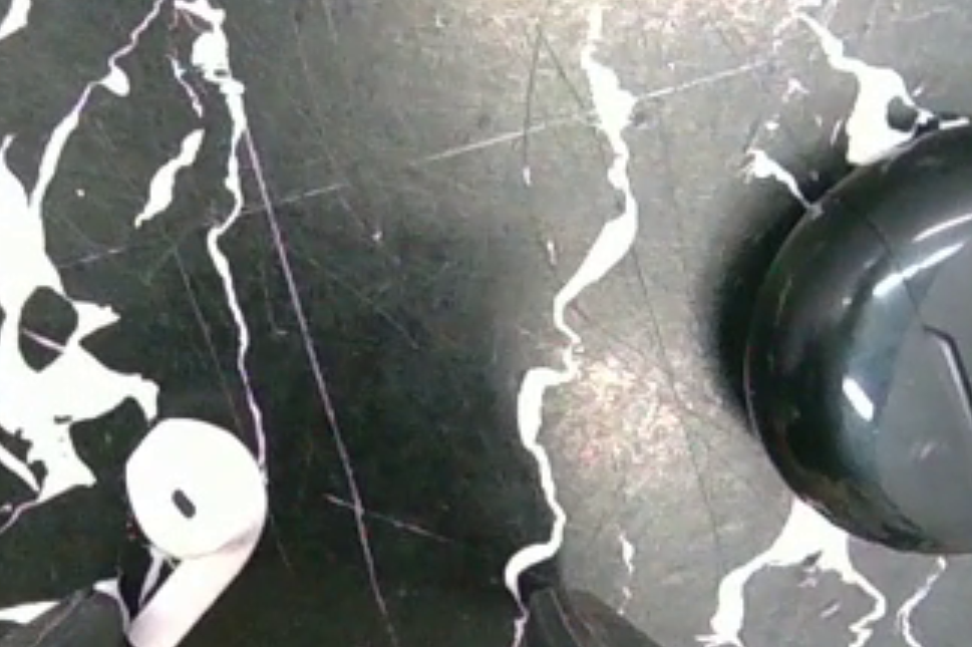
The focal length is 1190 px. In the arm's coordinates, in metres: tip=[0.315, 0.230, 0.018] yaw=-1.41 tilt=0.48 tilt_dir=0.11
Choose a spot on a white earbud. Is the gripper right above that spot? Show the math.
White earbud: at (194, 482)
Going straight down, the gripper lands at: (323, 593)
Offset right in the picture ~ -0.016 m
Offset up in the picture ~ 0.017 m
Picture right, in the arm's axes = (cos(yaw), sin(yaw)) = (cos(-1.41), sin(-1.41)) = (0.160, -0.987)
Picture up, in the arm's axes = (-sin(yaw), cos(yaw)) = (0.987, 0.160)
Move = offset right * picture right + offset up * picture up = -0.016 * (0.160, -0.987) + 0.017 * (0.987, 0.160) = (0.014, 0.019) m
New position = tip + move = (0.315, 0.230) + (0.014, 0.019) = (0.329, 0.249) m
Length of the move = sqrt(0.014**2 + 0.019**2) = 0.024 m
Lined up (within 0.02 m)? 0.024 >= 0.02, so no
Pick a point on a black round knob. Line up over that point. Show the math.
Black round knob: at (970, 344)
Going straight down, the gripper lands at: (323, 593)
Offset right in the picture ~ 0.068 m
Offset up in the picture ~ 0.040 m
Picture right, in the arm's axes = (cos(yaw), sin(yaw)) = (cos(-1.41), sin(-1.41)) = (0.160, -0.987)
Picture up, in the arm's axes = (-sin(yaw), cos(yaw)) = (0.987, 0.160)
Move = offset right * picture right + offset up * picture up = 0.068 * (0.160, -0.987) + 0.040 * (0.987, 0.160) = (0.050, -0.061) m
New position = tip + move = (0.315, 0.230) + (0.050, -0.061) = (0.365, 0.169) m
Length of the move = sqrt(0.050**2 + (-0.061)**2) = 0.079 m
Lined up already (within 0.02 m)? 0.079 >= 0.02, so no
